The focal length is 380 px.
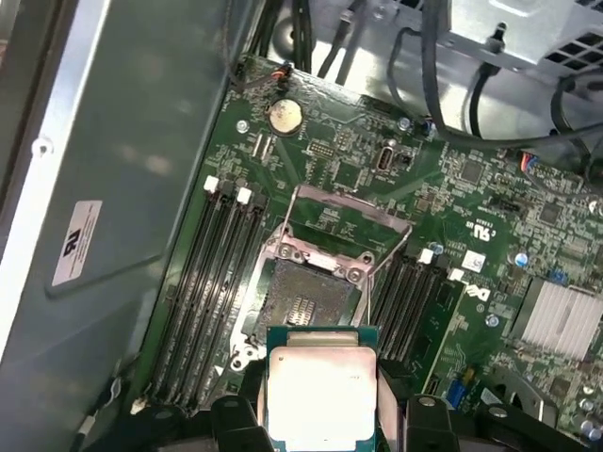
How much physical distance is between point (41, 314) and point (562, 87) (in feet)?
0.958

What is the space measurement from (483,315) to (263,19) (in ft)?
0.806

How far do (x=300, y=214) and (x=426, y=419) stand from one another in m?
0.158

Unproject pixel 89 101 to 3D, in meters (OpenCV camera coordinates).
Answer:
(-0.061, -0.038, 0.107)

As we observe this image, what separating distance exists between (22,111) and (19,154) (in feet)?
0.033

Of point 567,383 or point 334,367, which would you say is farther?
point 567,383

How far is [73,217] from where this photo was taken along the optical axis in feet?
0.402

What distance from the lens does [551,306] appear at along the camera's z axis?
0.235 m

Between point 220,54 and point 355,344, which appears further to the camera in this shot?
point 220,54

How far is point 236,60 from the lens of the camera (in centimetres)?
23.0

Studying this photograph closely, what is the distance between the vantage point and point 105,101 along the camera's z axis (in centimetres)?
11.6

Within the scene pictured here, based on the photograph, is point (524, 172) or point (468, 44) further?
point (524, 172)

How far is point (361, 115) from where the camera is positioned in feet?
0.777

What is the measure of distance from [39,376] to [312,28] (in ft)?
0.801

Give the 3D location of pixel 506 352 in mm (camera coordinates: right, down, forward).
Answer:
(140, 82, 250)

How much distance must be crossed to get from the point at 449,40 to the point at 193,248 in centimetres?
18.1

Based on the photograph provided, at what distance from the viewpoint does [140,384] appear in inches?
9.70

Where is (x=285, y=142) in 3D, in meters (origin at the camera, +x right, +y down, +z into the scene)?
(-0.009, -0.057, 0.238)

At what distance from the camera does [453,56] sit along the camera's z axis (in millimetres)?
247

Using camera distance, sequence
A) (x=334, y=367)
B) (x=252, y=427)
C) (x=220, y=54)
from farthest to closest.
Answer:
(x=220, y=54) → (x=334, y=367) → (x=252, y=427)

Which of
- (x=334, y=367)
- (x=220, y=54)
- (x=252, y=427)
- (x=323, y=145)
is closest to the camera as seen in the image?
(x=252, y=427)

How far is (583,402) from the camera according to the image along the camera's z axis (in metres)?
0.254

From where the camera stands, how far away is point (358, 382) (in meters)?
0.150
